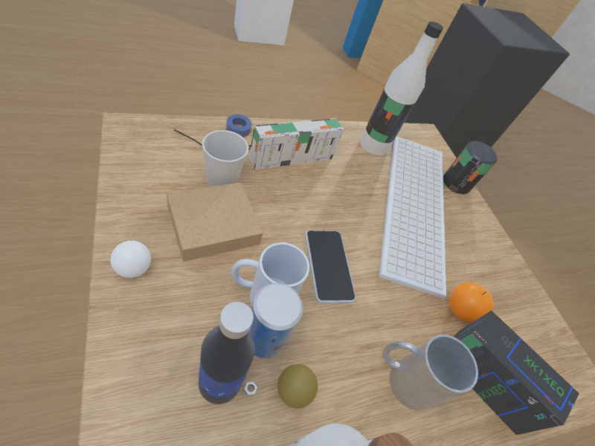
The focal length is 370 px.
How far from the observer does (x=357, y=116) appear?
2.171 metres

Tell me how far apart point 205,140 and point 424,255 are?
0.473 metres

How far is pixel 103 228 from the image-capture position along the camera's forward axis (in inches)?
24.48

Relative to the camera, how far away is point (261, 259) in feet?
1.736

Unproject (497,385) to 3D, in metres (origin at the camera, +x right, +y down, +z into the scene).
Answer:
(0.303, 0.246, 0.560)

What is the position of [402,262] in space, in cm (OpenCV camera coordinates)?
(20.1, 7.5, 70.7)

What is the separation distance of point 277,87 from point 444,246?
5.522 ft

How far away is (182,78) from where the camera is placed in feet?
6.563

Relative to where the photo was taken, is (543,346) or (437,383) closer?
(437,383)

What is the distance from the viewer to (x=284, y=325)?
0.465m

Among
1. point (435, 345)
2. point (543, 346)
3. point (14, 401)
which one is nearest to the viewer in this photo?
point (435, 345)

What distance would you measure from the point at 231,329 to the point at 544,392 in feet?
1.546

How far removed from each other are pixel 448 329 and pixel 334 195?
13.51 inches

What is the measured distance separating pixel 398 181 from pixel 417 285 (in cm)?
26.3

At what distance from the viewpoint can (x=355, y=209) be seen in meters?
0.786

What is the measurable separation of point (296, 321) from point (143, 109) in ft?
5.413

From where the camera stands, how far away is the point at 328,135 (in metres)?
0.790

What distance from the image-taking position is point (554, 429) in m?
0.595

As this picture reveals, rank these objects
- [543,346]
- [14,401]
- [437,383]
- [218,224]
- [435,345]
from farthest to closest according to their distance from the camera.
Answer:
[14,401]
[543,346]
[218,224]
[435,345]
[437,383]

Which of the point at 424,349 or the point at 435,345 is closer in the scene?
the point at 424,349

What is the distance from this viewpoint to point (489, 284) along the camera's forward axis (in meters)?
0.747

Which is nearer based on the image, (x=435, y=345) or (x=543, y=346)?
(x=435, y=345)

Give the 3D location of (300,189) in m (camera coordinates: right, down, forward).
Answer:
(0.005, -0.070, 0.781)
